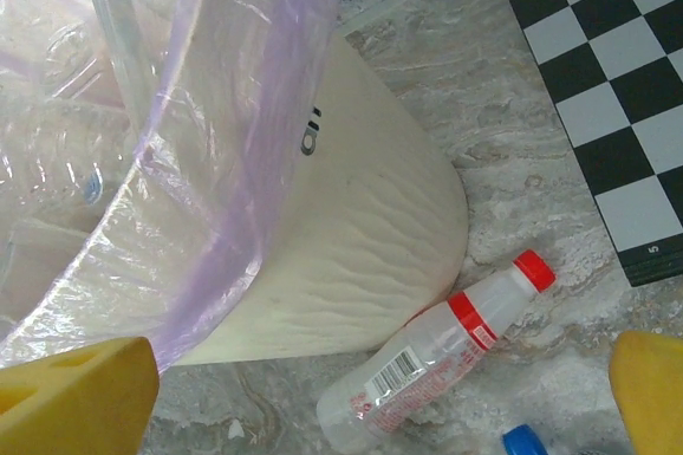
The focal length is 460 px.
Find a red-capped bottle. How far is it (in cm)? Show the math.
Location: (430, 361)
Endpoints: (327, 439), (544, 260)
Apparent size = √((544 − 327)² + (439 − 260)²) = 281 px
Physical size ≈ 20.7 cm
Depth = focal length × physical size ÷ apparent size = 460 × 20.7 ÷ 281 = 33.9 cm
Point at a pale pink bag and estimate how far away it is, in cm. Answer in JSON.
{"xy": [236, 122], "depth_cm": 15.6}
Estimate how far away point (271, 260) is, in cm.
20.3
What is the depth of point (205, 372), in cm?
50.4
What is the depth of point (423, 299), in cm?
35.2
